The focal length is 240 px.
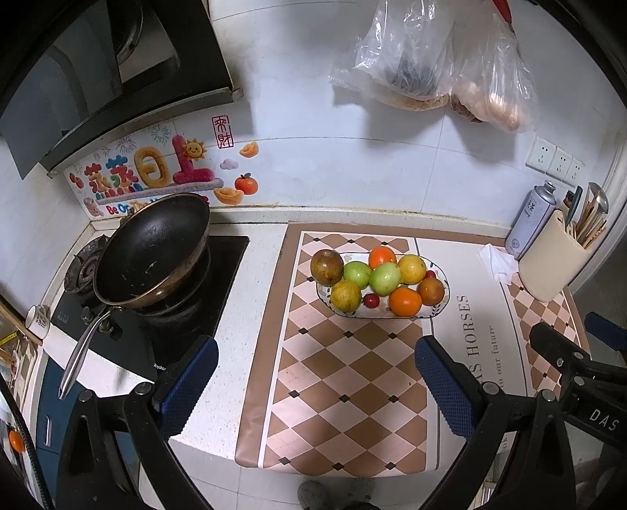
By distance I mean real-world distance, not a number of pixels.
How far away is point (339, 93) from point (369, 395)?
0.541 m

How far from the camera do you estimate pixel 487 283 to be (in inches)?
18.63

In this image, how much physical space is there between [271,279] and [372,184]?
0.317m

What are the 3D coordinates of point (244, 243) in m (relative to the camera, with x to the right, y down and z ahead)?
(-0.177, -0.057, 0.582)

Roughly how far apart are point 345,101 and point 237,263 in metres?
0.421

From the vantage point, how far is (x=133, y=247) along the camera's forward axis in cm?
47.2

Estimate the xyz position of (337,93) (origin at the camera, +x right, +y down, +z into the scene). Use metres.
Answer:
(0.044, -0.326, 0.368)

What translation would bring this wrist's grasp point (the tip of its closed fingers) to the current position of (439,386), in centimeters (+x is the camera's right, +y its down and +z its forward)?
(5.2, 1.5, -4.9)

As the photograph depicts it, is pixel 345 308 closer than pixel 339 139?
Yes

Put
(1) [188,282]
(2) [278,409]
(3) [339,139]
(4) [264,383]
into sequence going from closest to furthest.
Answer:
(2) [278,409]
(4) [264,383]
(1) [188,282]
(3) [339,139]

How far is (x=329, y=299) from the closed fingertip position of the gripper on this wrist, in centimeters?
32.3

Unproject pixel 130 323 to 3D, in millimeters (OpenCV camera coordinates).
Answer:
(-438, 134, 436)

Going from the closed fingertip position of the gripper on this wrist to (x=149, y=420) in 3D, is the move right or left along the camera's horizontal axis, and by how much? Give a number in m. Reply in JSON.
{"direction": "left", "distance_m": 0.051}

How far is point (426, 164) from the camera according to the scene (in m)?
0.460

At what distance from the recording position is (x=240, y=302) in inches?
18.73

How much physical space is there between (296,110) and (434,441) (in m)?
0.651

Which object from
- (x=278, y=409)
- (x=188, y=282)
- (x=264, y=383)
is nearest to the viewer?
(x=278, y=409)

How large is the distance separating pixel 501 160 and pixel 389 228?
13.85 inches

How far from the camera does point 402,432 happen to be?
0.301m

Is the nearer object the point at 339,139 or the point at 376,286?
the point at 376,286

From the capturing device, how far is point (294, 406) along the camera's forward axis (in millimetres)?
344

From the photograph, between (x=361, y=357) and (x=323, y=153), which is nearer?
(x=361, y=357)

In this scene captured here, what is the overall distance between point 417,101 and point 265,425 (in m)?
0.603

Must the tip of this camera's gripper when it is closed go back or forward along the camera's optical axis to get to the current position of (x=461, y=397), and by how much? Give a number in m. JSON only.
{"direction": "back", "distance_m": 0.066}

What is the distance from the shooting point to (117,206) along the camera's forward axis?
620 mm

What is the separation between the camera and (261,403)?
0.346 m

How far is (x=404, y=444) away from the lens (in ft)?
0.943
